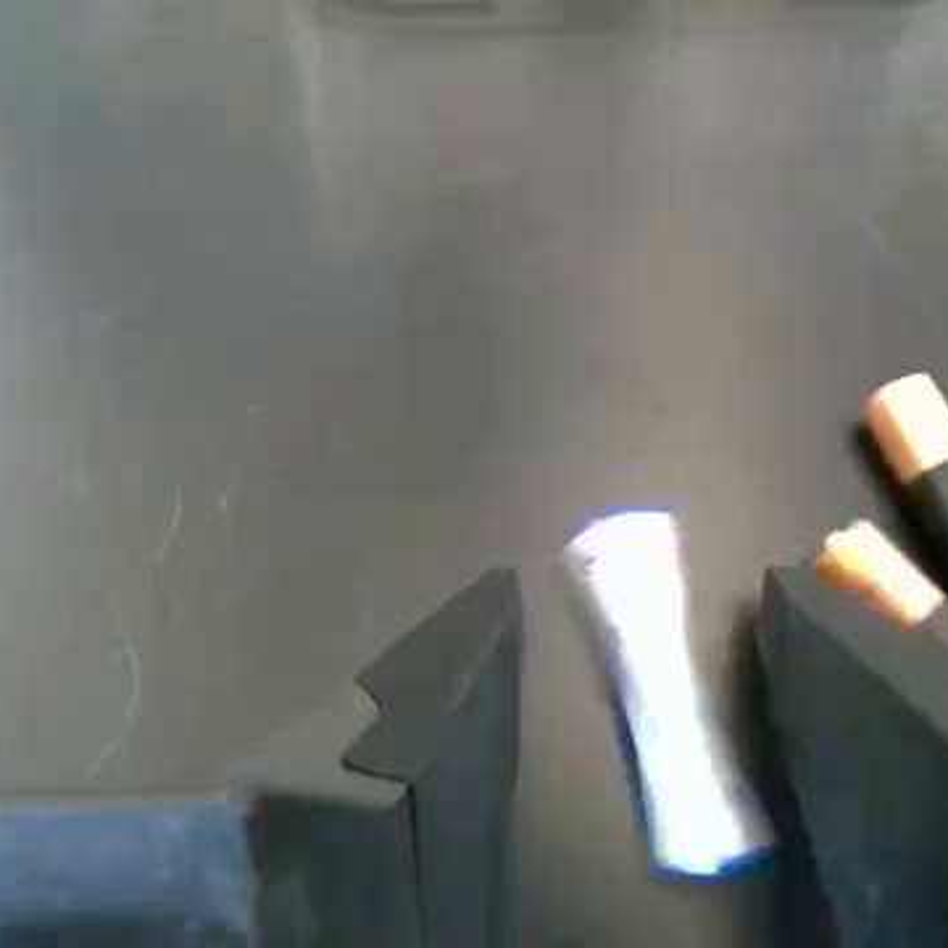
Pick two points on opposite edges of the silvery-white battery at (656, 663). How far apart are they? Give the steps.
Physical size: about 4.6 cm
Edge pixels: (613, 517), (719, 876)
Size in the image = sqrt((719 - 613)^2 + (876 - 517)^2) = 374 px
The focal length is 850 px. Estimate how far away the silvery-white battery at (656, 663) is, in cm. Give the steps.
Depth = focal length * physical size / size in the image = 850 * 4.6 / 374 = 10.5 cm
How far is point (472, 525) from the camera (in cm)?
12.1
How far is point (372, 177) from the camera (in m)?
0.150
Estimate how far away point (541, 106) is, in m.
0.159
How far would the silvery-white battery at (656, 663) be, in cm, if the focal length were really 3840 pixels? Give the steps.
Depth = focal length * physical size / size in the image = 3840 * 4.6 / 374 = 47.2 cm
